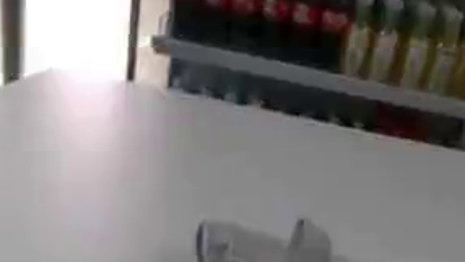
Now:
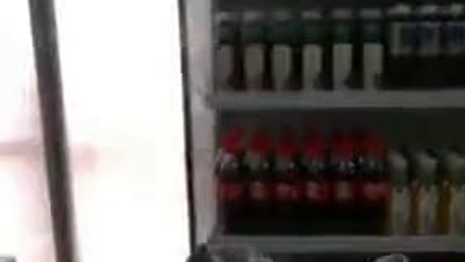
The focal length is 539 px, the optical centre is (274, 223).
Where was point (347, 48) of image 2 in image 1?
out of view
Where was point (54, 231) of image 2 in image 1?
[2, 19]
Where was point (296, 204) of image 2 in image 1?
[251, 17]
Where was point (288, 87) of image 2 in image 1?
out of view
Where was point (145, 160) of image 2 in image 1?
out of view
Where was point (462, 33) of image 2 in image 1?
out of view
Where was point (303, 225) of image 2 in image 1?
[254, 44]
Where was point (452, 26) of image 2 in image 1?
out of view
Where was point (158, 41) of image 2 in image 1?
out of view
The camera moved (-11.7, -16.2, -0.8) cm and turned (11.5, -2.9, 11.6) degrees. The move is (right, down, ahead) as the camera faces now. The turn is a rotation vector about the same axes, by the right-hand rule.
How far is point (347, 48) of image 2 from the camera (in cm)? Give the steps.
Same point in image 1: out of view, so can't triangulate
Depth by eye ≈ 129.3 cm
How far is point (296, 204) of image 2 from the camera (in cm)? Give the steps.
Same point in image 1: (251, 17)
Lens distortion: small
Without the rotation = (251, 17) rotated by (-11.5, 2.9, -11.6) degrees = (251, 139)
Parallax in y = 139 - 204 = -65 px
Pixels from centre = 139 - 223 = -84 px
Depth = (focal length * move down - pixels from centre * move ahead) / parallax = (539 * (-16.2) - (-84) * (-0.8)) / (-65) = (-8731.8 - 67.2) / (-65) = -8799 / (-65) = 135.4 cm
